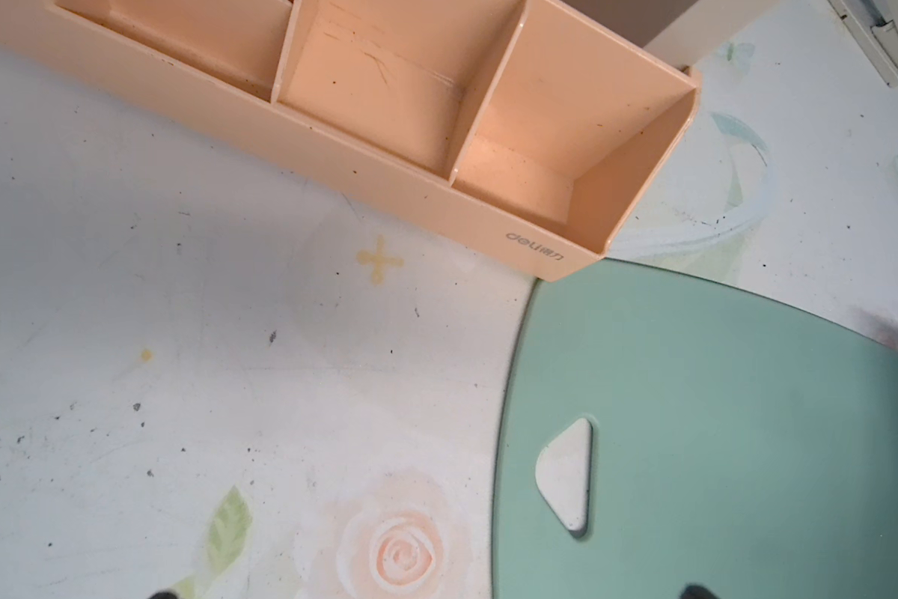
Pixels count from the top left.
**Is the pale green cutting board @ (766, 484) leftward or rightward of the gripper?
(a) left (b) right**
(b) right

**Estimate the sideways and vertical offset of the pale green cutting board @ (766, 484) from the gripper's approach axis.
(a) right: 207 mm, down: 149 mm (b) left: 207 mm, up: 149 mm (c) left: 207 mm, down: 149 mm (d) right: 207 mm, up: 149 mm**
(a) right: 207 mm, down: 149 mm

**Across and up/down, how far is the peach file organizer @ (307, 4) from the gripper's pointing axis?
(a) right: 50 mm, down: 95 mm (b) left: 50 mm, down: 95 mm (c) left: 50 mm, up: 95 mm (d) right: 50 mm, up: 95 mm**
(c) left: 50 mm, up: 95 mm

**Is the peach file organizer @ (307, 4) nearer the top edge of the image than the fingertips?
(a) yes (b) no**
(a) yes

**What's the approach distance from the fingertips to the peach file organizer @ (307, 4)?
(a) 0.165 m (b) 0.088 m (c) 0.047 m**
(a) 0.165 m

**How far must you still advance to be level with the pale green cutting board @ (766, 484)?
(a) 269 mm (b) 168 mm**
(b) 168 mm

